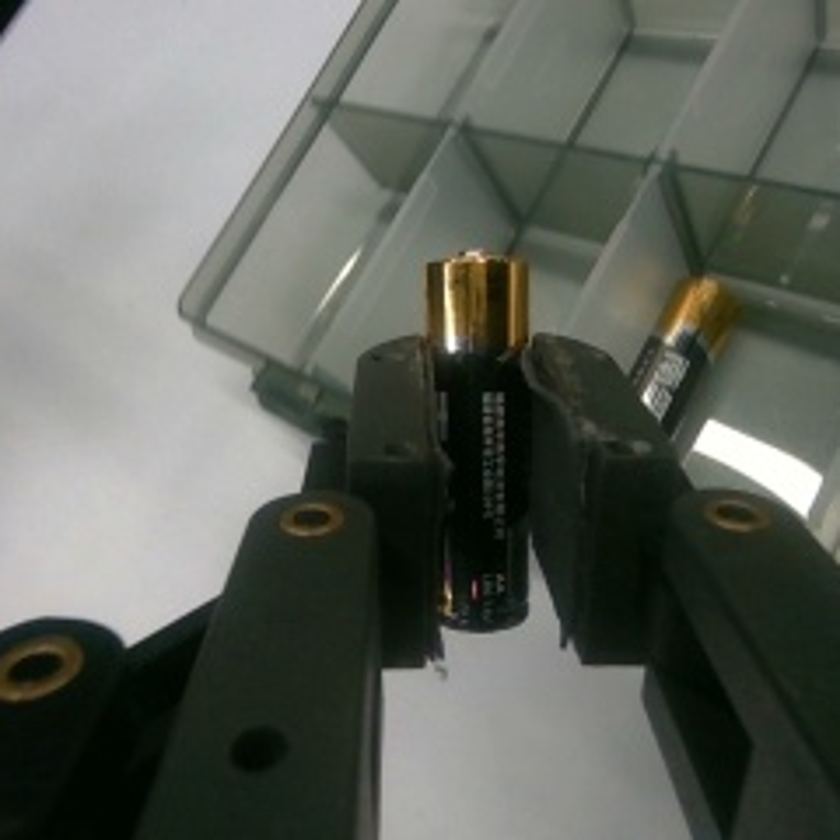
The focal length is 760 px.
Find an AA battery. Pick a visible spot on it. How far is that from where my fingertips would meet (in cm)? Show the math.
Where the fingertips would meet: at (481, 478), depth: about 11.2 cm
AA battery: at (477, 281), depth: about 9.3 cm
Ahead = object depth - fingertip depth = 9.3 - 11.2 = -1.9 cm
Right of the fingertips: about -0.2 cm
Down from the fingertips: about -2.5 cm
Distance = sqrt(ahead^2 + right^2 + down^2) = sqrt((-1.9)^2 + (-0.2)^2 + (-2.5)^2) = 3.1 cm
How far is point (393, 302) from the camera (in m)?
0.17
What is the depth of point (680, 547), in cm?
7.1
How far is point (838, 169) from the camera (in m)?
0.16
